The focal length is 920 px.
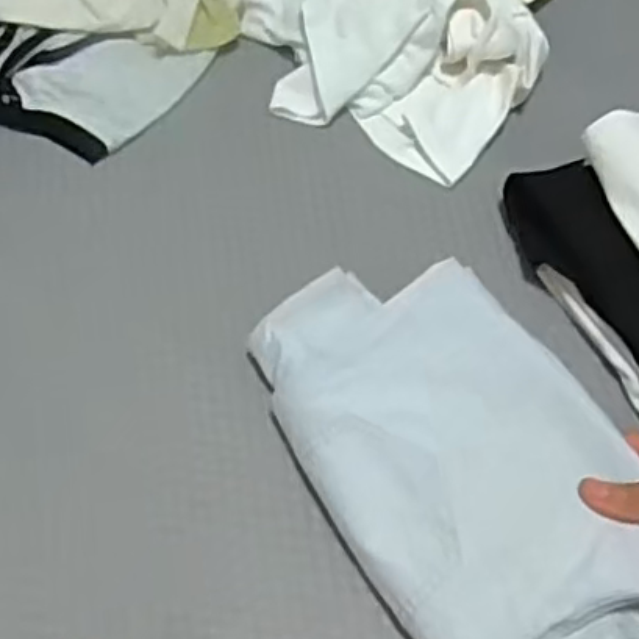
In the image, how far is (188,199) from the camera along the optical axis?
0.691 metres

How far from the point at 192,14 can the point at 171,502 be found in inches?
15.35

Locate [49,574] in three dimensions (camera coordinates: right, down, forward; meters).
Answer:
(-0.159, 0.150, 0.556)

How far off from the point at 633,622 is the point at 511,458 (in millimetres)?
109

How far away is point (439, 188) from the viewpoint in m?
0.700

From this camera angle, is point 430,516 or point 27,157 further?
point 27,157

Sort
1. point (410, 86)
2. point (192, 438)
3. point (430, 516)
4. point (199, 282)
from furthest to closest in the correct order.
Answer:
point (410, 86) → point (199, 282) → point (192, 438) → point (430, 516)

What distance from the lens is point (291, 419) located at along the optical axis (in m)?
0.580

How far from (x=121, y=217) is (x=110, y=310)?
7.7 cm

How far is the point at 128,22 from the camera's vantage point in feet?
2.421

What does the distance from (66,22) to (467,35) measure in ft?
1.052

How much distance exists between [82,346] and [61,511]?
114mm

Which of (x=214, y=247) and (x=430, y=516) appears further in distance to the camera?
(x=214, y=247)

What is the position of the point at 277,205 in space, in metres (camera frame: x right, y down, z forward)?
(-0.032, -0.086, 0.696)

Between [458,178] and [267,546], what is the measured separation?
31.1cm

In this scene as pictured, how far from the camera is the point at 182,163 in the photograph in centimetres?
70.4

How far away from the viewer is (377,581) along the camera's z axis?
1.766 ft

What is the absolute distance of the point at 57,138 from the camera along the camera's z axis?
0.700m

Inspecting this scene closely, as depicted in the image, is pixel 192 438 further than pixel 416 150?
No

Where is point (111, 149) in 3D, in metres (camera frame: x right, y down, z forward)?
(-0.158, -0.129, 0.701)

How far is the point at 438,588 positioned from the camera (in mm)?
523

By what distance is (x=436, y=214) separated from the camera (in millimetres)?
691

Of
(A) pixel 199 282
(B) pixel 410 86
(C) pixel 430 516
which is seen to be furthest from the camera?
(B) pixel 410 86
